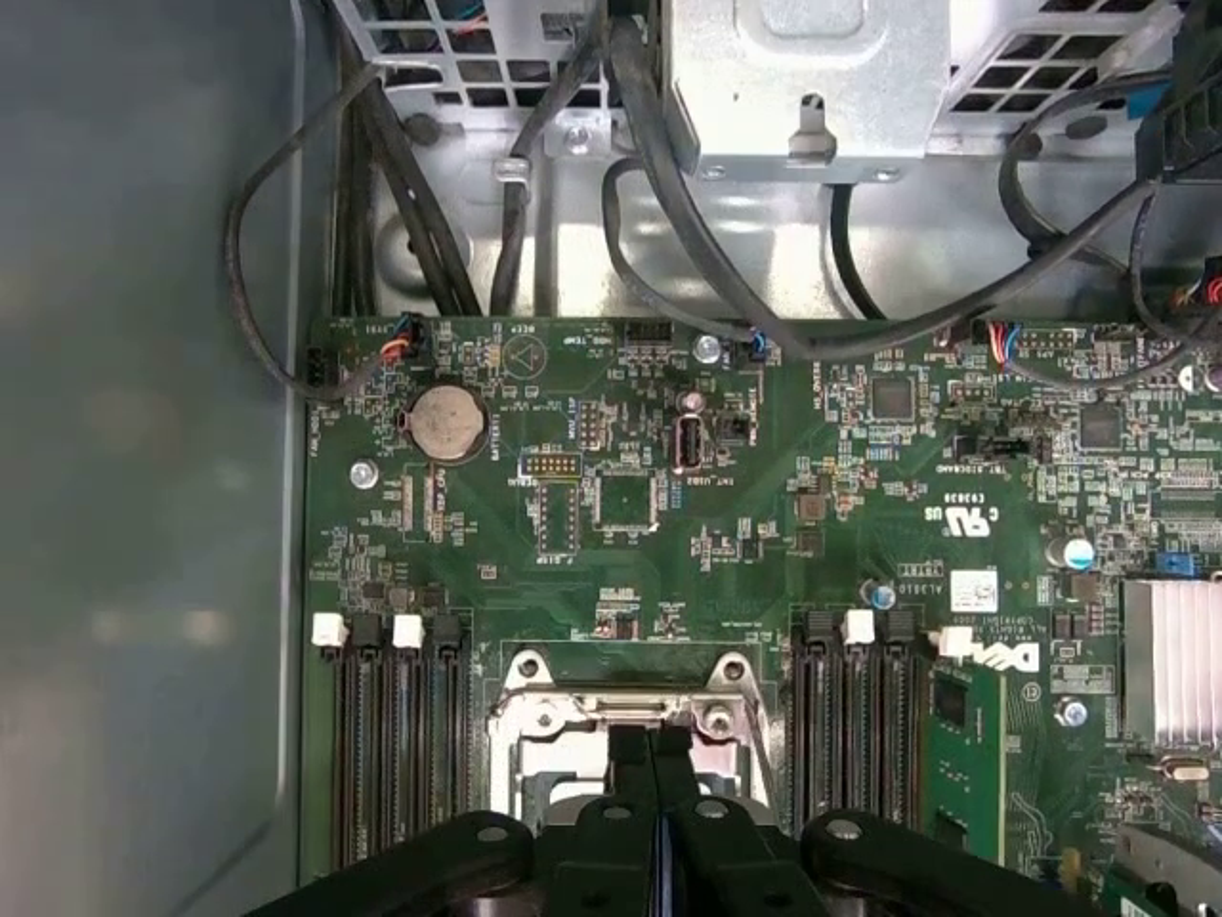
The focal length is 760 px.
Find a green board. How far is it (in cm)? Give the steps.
Position in the image: (854, 472)
Endpoints: (306, 570), (1120, 619)
Size in pixels = √((1120 − 306)² + (619 − 570)²) = 815 px
True size ≈ 22.5 cm
Distance = focal length × true size / size in pixels = 760 × 22.5 / 815 = 21.0 cm
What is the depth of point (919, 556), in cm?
20.8
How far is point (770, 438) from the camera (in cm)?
20.9
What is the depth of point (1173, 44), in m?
0.166
